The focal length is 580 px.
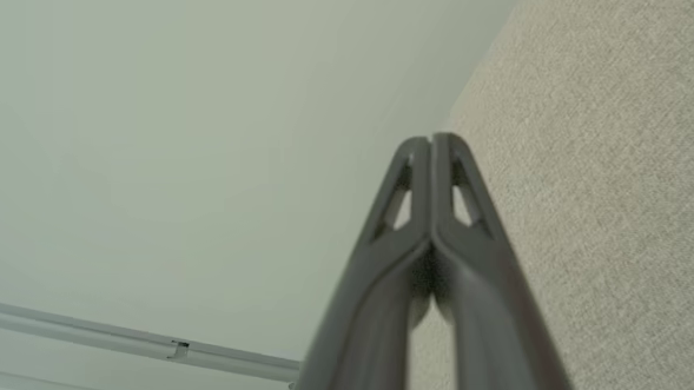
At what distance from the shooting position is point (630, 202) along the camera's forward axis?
8.43 inches

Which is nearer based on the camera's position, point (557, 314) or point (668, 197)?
point (668, 197)

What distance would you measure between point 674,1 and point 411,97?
0.609 m

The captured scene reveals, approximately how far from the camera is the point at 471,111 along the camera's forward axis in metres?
0.411

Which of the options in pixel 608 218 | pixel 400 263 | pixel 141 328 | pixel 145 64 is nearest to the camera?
pixel 400 263

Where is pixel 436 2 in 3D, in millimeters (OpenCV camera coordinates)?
(116, -246, 719)

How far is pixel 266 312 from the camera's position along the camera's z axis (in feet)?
3.767

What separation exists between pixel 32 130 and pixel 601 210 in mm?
866

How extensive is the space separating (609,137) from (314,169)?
2.301 ft

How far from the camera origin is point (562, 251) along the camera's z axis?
249 mm

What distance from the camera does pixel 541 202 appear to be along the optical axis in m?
0.274

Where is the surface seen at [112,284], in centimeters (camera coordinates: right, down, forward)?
(-40.6, 15.3, 110.1)

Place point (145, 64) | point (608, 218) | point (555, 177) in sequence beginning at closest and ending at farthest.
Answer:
point (608, 218)
point (555, 177)
point (145, 64)

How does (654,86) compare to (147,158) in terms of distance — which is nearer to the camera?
(654,86)

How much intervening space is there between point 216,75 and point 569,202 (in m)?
0.651

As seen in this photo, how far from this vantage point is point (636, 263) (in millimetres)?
206

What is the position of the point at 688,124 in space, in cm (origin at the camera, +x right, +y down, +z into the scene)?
(12.3, -2.4, 19.5)

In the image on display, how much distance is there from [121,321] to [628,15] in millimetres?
1110

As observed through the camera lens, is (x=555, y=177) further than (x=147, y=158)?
No

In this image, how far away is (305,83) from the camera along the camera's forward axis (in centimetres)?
81.6

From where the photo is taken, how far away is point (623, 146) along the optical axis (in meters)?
0.226

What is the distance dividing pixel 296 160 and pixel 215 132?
12.7 cm

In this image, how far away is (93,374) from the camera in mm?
1121
